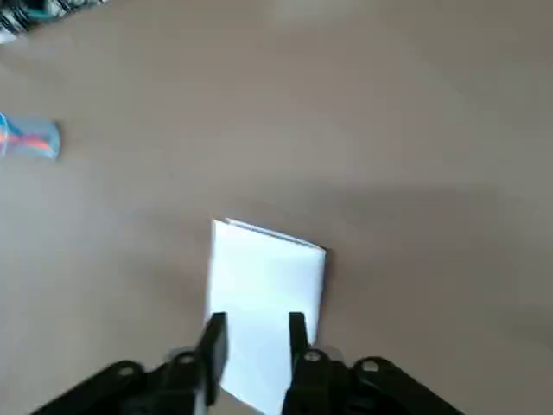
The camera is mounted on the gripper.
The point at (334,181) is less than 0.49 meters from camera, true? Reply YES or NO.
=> YES
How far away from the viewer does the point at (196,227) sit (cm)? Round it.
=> The depth is 46 centimeters.
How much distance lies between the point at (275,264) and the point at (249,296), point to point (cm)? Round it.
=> Just about 6 centimeters.
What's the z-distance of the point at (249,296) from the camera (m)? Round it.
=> Looks like 0.41 meters.
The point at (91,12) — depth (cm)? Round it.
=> About 60 centimeters.
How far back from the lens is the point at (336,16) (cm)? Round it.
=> 35 centimeters from the camera.
